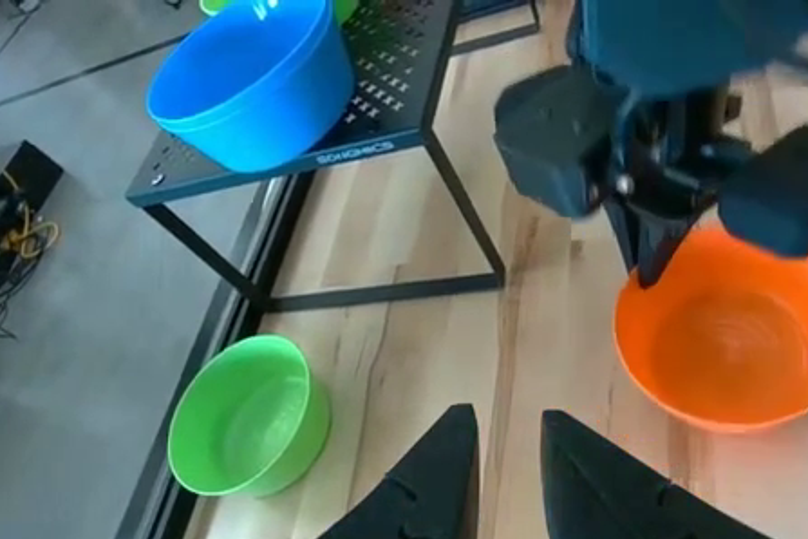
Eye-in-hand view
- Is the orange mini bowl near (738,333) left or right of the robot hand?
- Right
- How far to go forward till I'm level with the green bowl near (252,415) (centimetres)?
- Roughly 30.7 cm
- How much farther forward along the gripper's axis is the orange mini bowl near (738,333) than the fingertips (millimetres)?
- Roughly 222 mm
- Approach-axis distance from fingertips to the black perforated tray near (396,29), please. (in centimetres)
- Roughly 31.7 cm
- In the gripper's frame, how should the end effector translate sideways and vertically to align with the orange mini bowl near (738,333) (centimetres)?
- 15.0 cm right / 6.2 cm down
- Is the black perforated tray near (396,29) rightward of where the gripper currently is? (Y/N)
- N
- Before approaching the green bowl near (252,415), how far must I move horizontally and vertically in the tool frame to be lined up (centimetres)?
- 17.3 cm left / 16.1 cm down
